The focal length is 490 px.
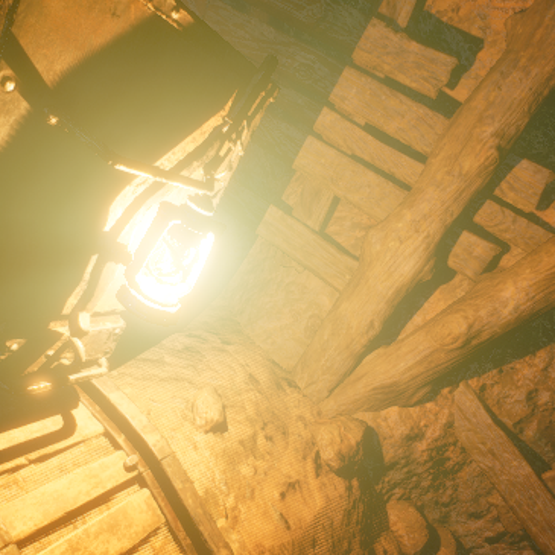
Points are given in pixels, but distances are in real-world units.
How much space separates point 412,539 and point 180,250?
8.08 ft

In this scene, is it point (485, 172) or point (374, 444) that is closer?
point (485, 172)

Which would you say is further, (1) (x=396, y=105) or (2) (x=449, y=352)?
(1) (x=396, y=105)

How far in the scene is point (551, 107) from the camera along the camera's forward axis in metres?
3.21

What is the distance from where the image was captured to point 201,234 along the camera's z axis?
160 cm

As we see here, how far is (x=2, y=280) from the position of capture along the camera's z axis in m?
1.22

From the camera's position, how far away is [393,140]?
11.8 feet

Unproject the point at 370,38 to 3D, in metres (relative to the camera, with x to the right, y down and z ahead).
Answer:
(0.59, -1.52, 3.28)

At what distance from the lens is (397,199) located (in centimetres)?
325

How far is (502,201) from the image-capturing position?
3269 mm

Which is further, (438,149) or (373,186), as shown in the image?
(373,186)

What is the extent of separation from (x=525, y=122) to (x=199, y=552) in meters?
2.67

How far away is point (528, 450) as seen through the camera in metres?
3.24

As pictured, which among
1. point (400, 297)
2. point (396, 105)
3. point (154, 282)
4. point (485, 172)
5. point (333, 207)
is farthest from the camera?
point (333, 207)

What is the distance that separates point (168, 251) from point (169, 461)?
80cm

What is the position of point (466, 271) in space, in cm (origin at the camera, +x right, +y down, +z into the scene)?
(116, -3, 311)

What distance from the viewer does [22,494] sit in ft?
4.74

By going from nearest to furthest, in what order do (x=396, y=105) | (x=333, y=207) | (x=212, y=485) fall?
(x=212, y=485) < (x=396, y=105) < (x=333, y=207)

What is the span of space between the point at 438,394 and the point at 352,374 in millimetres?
548

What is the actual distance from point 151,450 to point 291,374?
1.63m

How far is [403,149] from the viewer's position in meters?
3.54

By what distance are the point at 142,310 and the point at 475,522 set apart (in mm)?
3048

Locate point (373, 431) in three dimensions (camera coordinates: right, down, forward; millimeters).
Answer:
(606, 986, 3092)
